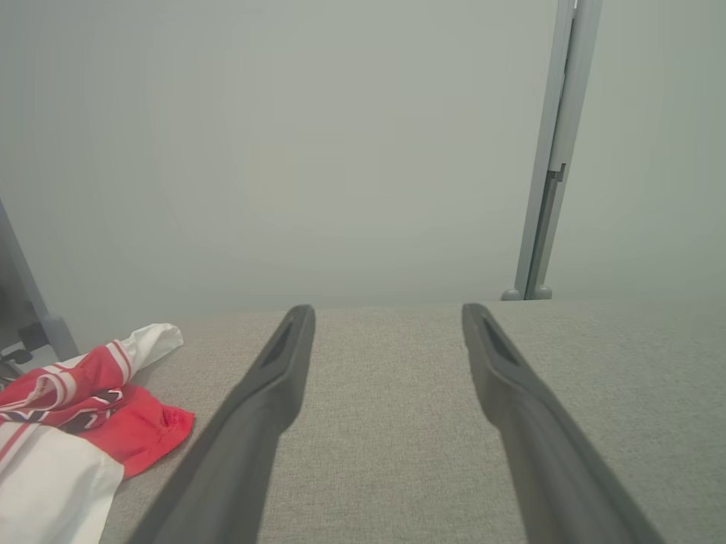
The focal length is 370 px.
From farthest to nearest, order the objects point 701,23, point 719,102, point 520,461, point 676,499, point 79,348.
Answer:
point 79,348
point 719,102
point 701,23
point 676,499
point 520,461

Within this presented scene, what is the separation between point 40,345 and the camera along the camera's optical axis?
1.10m

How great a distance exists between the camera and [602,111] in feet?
2.12

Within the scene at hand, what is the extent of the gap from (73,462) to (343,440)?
0.583 ft

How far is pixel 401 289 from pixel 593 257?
0.42 m

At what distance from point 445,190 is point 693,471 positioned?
22.12 inches

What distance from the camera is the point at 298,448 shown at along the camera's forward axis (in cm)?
27.9

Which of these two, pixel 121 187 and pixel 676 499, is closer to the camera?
pixel 676 499

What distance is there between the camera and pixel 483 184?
697 mm

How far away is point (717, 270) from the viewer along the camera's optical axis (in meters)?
0.77

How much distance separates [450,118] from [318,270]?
0.38 meters

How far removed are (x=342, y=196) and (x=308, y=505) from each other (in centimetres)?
54.9

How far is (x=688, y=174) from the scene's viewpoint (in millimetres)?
683

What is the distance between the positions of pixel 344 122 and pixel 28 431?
0.57 metres

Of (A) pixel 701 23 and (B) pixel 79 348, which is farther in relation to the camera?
(B) pixel 79 348

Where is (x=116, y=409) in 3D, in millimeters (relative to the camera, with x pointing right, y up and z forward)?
(-202, -113, 313)

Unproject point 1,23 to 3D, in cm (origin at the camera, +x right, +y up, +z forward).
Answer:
(-54.0, 37.3, 57.4)

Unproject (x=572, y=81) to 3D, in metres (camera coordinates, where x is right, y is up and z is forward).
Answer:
(0.368, 0.337, 0.629)

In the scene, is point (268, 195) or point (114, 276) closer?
point (268, 195)

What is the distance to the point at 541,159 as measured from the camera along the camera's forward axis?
68.2 cm

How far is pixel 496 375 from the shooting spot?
7.8 cm

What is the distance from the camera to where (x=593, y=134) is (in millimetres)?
662

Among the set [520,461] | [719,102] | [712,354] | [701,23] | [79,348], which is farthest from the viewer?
[79,348]
